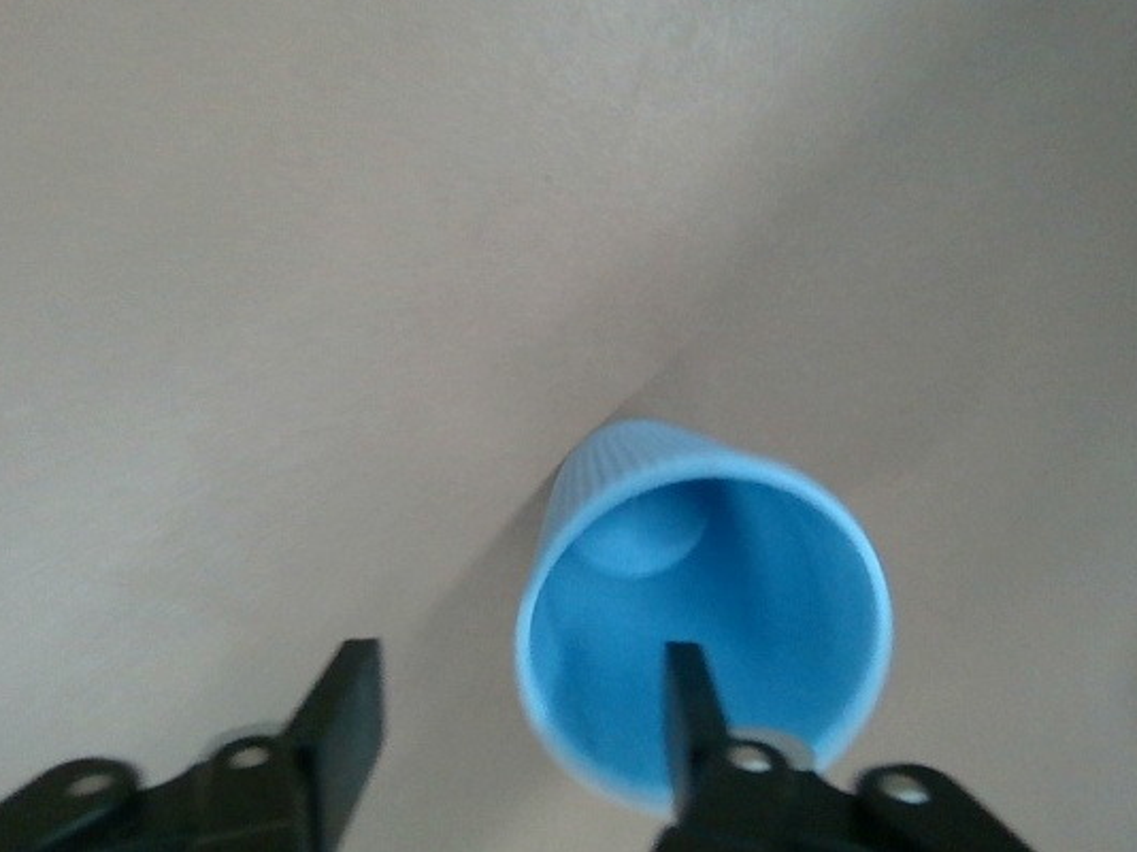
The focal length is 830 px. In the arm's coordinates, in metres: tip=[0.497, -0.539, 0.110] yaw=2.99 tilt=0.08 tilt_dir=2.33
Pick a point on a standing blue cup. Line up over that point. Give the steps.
Standing blue cup: pixel (703, 610)
Where the gripper would land: (519, 667)
Offset right in the picture ≈ 0.057 m
Offset up in the picture ≈ -0.016 m, ignoring height (the point only appears above the landing spot because of the viewpoint)
Picture right, in the arm's axes = (cos(yaw), sin(yaw)) = (cos(2.99), sin(2.99)) = (-0.989, 0.151)
Picture up, in the arm's axes = (-sin(yaw), cos(yaw)) = (-0.151, -0.989)
Move = offset right * picture right + offset up * picture up = 0.057 * (-0.989, 0.151) + (-0.016) * (-0.151, -0.989) = (-0.054, 0.024) m
Target = tip + move = (0.497, -0.539) + (-0.054, 0.024) = (0.443, -0.515) m
Distance to move = sqrt((-0.054)^2 + 0.024^2) = 0.059 m
Lined up before the move (within 0.02 m)? 0.059 >= 0.02, so no
